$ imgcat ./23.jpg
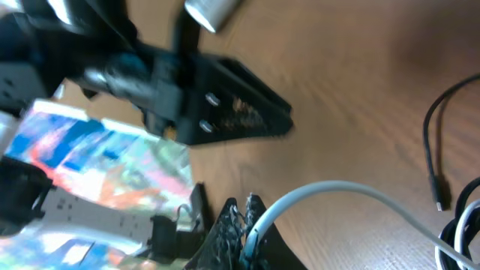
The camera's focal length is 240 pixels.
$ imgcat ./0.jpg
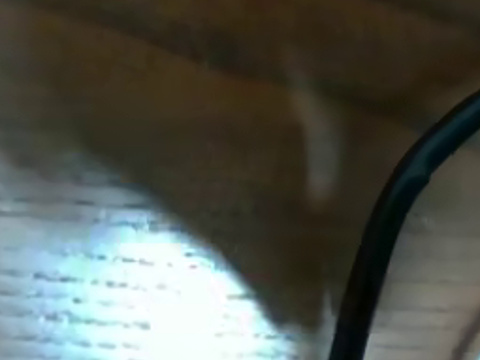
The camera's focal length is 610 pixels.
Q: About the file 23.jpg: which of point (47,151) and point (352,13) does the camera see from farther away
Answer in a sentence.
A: Checking point (47,151) against point (352,13), the farther from the camera turns out to be point (47,151).
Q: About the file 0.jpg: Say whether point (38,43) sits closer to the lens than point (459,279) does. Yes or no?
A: yes
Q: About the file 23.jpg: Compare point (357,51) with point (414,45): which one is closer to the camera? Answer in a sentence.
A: Between point (357,51) and point (414,45), the lens is nearest to point (414,45).
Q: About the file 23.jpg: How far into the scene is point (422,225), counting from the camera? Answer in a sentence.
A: The camera depth at point (422,225) is 21.9 centimetres.
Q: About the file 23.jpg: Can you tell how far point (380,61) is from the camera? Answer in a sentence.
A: The distance from the camera to point (380,61) comes out to 31.7 centimetres.
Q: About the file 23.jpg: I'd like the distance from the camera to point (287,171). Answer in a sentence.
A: The distance from the camera to point (287,171) comes out to 41.7 centimetres.
